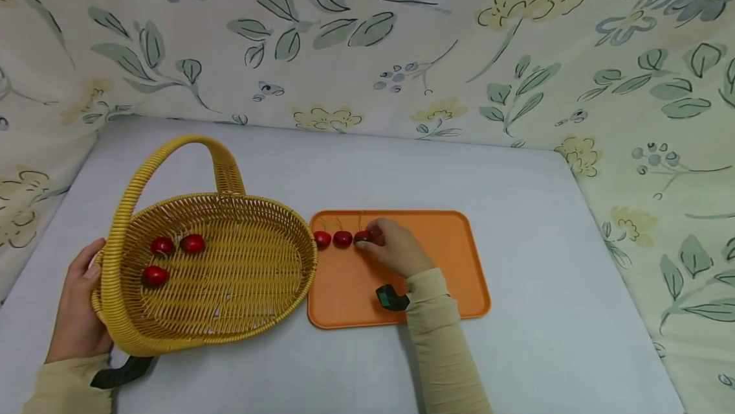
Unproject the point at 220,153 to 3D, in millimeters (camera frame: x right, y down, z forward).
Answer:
(-184, -74, 385)

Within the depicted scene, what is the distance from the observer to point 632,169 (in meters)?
0.572

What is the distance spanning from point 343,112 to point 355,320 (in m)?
0.415

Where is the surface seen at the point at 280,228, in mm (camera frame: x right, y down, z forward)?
(-145, 39, 513)

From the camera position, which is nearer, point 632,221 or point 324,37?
point 324,37

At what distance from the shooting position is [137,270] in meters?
0.457

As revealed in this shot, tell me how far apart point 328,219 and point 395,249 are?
0.150 m

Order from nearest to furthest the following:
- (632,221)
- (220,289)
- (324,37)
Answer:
(324,37) < (220,289) < (632,221)

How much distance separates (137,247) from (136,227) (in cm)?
3.3

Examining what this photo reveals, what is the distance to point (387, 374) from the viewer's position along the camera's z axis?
44.5 centimetres

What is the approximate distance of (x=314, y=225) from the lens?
0.536 m

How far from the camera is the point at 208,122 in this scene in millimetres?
637

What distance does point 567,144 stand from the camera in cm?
72.8

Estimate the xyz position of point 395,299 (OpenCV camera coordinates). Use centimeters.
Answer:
(4.1, 14.7, 43.7)

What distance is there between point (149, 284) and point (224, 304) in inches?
4.18

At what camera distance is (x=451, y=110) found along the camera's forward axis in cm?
59.4

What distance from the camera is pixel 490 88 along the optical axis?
1.767 feet

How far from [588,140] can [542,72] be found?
0.279 m

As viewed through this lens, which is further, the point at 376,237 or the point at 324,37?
the point at 376,237

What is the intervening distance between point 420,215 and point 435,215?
3.1 centimetres

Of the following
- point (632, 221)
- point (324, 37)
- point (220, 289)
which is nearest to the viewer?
point (324, 37)

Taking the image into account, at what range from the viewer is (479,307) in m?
0.503
